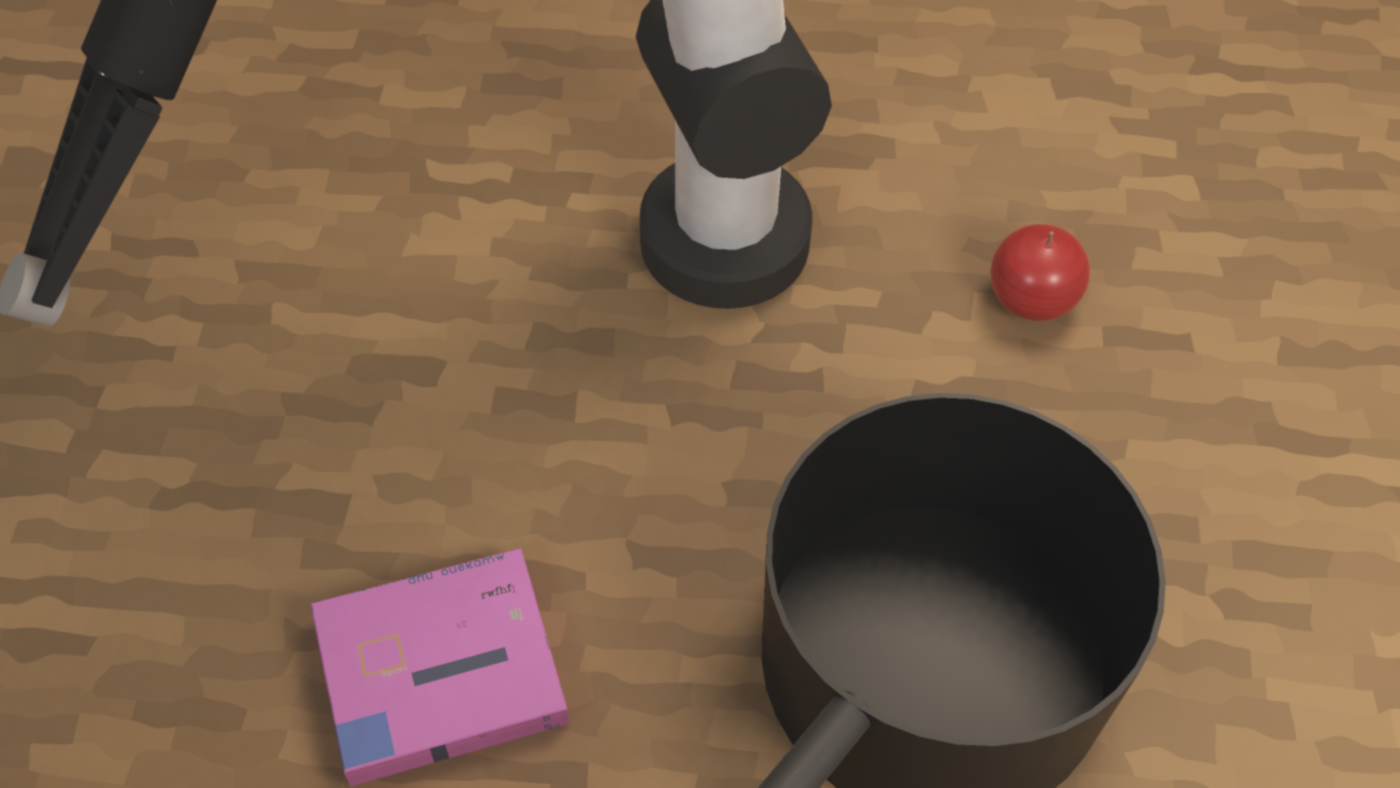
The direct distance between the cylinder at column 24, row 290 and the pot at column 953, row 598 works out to 53.3 centimetres.
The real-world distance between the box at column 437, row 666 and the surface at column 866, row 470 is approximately 26.0 centimetres.
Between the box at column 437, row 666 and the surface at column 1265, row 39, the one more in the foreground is the box at column 437, row 666.
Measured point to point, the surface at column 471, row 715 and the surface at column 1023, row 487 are 33.0 centimetres apart.
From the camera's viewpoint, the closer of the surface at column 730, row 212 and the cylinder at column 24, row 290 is the cylinder at column 24, row 290.
